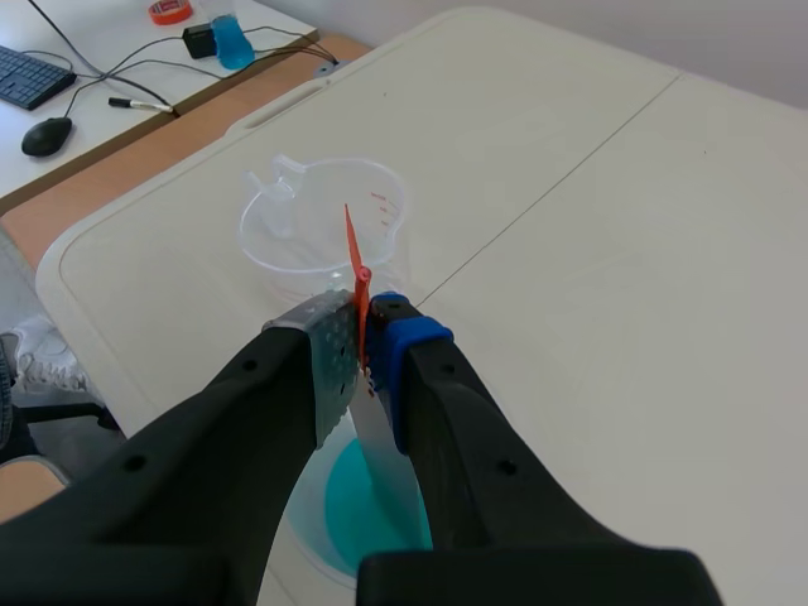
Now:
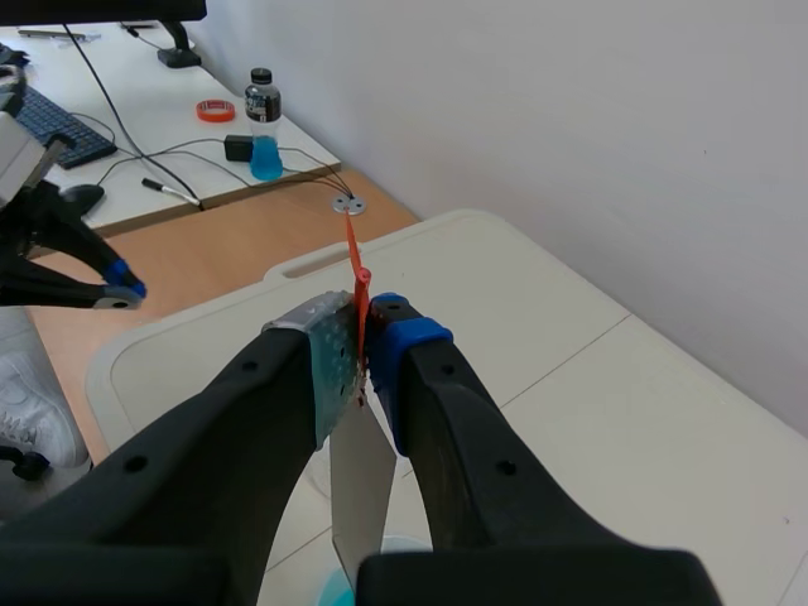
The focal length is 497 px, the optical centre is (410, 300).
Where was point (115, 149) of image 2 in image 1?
[74, 77]
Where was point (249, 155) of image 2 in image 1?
[213, 45]
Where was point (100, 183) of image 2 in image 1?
[66, 115]
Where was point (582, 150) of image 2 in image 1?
out of view
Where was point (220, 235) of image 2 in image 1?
[201, 136]
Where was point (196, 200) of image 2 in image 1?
[168, 106]
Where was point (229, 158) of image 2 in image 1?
[194, 55]
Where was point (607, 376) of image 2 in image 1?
[661, 148]
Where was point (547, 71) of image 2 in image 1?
out of view
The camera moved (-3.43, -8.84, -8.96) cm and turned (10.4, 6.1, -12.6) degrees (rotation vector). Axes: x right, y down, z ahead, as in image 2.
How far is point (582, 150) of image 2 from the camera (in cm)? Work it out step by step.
Same point in image 1: out of view, so can't triangulate
Estimated depth ≈ 72.4 cm
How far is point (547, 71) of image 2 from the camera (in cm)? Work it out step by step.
Same point in image 1: out of view, so can't triangulate
Estimated depth ≈ 71.5 cm
